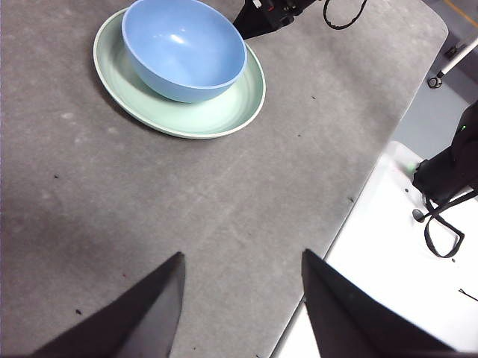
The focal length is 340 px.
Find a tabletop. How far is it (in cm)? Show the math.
Location: (187, 208)
Edge pixels: (4, 179), (364, 179)
Apparent size = 364 - 4 = 360 px
Physical size ≈ 40.2 cm
Depth = focal length × physical size / apparent size = 340 × 40.2 / 360 = 38.0 cm
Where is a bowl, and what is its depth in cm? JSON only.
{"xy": [184, 48], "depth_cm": 43.0}
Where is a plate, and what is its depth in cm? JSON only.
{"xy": [224, 112], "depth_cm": 41.5}
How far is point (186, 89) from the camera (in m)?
0.351
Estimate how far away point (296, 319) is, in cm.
33.6
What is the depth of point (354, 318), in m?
0.077
